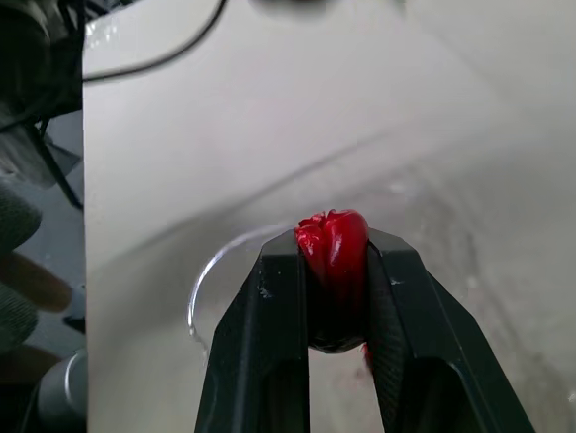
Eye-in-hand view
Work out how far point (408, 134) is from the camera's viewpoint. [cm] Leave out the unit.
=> 32.9
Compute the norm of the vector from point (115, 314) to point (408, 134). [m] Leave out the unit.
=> 0.286
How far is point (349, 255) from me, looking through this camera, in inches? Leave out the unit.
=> 3.0
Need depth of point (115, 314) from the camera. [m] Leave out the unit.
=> 0.315
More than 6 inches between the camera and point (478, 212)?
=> yes
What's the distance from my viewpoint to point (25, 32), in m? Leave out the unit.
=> 0.214
